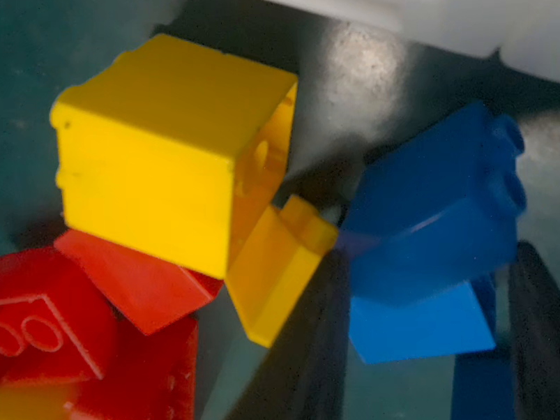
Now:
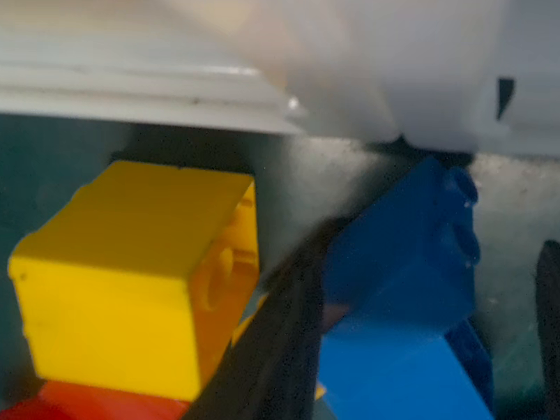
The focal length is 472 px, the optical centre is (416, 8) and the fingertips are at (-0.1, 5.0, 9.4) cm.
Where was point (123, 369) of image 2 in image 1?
[150, 233]
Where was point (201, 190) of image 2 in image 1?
[248, 80]
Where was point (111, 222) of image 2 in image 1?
[160, 90]
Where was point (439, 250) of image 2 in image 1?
[485, 195]
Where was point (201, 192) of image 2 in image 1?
[247, 81]
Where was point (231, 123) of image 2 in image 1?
[315, 5]
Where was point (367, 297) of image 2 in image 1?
[402, 232]
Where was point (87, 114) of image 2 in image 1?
out of view
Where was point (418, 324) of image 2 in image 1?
[449, 266]
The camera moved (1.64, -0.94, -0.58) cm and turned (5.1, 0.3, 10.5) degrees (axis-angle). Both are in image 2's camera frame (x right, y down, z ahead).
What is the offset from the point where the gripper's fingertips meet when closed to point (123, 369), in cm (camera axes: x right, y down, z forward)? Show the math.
Same point in image 1: (150, 233)
Lens distortion: small
Without the rotation = (150, 233) rotated by (-5.1, -0.3, -10.5) degrees = (184, 336)
Disparity in x = 184 - 123 = 61 px
Pixels from centre = 184 - 416 = -232 px
Depth = (focal length * move right - pixels from centre * move ahead) / disparity = (472 * 1.64 - (-232) * (-0.58)) / 61 = (774.08 - 134.56) / 61 = 639.52 / 61 = 10.5 cm
Right of the camera: about -6.6 cm
Down from the camera: about 7.6 cm
Offset = (right, down, depth) - fingertips = (-6.6, 7.6, 10.5) - (-0.1, 5.0, 9.4) = (-6.5, 2.6, 1.1) cm
Between the fingers? no
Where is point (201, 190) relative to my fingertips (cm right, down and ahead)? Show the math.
Same point in image 1: (248, 80)
Lens distortion: small
Without the rotation = (248, 80) rotated by (-5.1, -0.3, -10.5) degrees = (262, 154)
Disparity in x = 262 - 201 = 61 px
Pixels from centre = 262 - 416 = -154 px
Depth = (focal length * move right - pixels from centre * move ahead) / disparity = (472 * 1.64 - (-154) * (-0.58)) / 61 = (774.08 - 89.32) / 61 = 684.76 / 61 = 11.2 cm
Right of the camera: about -5.1 cm
Down from the camera: about 4.1 cm
Offset = (right, down, depth) - fingertips = (-5.1, 4.1, 11.2) - (-0.1, 5.0, 9.4) = (-5.0, -0.9, 1.8) cm
Between the fingers? no
